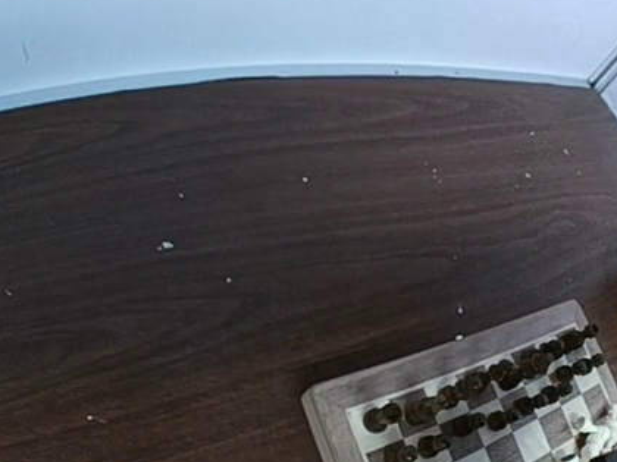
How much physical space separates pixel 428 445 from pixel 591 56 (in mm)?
728

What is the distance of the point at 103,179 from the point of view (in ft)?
1.26

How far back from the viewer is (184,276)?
0.36 meters

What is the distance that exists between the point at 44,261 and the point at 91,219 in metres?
0.05

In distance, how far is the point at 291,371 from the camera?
0.34 m

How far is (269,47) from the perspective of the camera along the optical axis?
509 millimetres

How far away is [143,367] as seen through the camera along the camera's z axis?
31.7 cm

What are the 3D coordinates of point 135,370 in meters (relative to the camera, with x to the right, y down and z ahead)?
(-0.119, 0.094, 0.315)

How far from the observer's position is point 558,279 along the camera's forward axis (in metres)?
0.47

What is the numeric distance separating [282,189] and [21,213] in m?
0.22

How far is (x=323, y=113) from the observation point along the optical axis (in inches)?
19.49

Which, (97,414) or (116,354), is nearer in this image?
(97,414)

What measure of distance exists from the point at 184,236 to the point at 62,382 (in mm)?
145

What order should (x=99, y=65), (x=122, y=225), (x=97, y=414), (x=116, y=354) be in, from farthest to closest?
(x=99, y=65), (x=122, y=225), (x=116, y=354), (x=97, y=414)

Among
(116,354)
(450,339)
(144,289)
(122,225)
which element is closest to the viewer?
(116,354)

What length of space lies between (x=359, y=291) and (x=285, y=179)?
119mm

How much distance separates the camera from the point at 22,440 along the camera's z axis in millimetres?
267

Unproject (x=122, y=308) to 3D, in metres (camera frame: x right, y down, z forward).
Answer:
(-0.133, 0.054, 0.335)

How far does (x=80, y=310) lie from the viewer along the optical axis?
325 mm

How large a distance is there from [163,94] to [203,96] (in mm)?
39

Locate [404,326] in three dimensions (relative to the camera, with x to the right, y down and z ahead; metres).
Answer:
(0.078, 0.077, 0.391)

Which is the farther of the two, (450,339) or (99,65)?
(99,65)

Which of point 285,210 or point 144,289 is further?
point 285,210
